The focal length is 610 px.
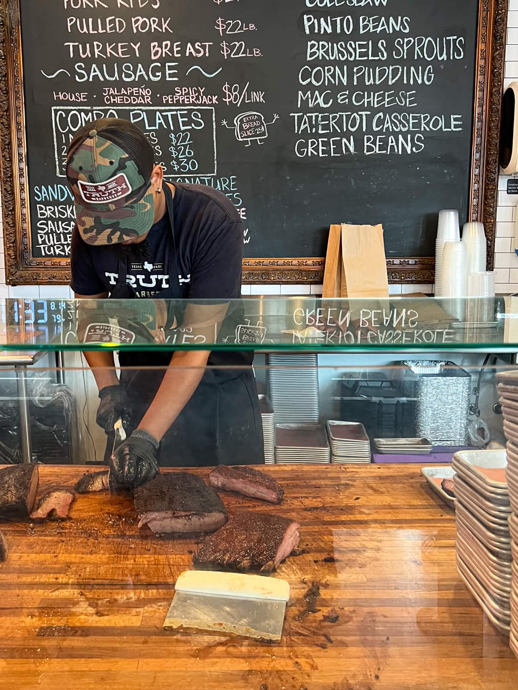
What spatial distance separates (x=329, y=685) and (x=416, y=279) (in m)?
2.98

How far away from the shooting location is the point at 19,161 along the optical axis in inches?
133

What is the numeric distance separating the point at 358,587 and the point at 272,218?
2724 millimetres

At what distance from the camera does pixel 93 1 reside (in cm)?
324

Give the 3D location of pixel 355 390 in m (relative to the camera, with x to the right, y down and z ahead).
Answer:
(0.18, 0.09, 1.17)

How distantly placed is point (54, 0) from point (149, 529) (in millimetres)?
3205

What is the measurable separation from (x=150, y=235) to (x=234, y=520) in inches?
41.3

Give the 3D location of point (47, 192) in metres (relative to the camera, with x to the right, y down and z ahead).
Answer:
(-1.23, -0.88, 3.42)

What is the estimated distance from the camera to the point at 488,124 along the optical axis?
348 cm

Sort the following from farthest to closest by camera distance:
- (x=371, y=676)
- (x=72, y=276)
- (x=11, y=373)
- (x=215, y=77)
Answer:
(x=215, y=77) → (x=72, y=276) → (x=11, y=373) → (x=371, y=676)

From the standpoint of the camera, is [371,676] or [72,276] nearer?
[371,676]

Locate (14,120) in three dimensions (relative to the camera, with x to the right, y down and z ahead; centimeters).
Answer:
(-140, -128, 333)

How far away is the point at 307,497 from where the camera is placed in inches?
48.2

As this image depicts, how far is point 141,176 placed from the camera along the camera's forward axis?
160 centimetres

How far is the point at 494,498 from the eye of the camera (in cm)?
98

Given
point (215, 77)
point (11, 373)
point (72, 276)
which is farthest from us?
point (215, 77)

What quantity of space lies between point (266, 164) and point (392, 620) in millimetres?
2886

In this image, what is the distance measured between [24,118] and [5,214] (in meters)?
0.56

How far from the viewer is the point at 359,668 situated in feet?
3.05

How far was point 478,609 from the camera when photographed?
1017 mm

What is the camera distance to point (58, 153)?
3396mm

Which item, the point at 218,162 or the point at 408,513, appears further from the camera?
the point at 218,162

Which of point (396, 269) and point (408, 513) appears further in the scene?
point (396, 269)
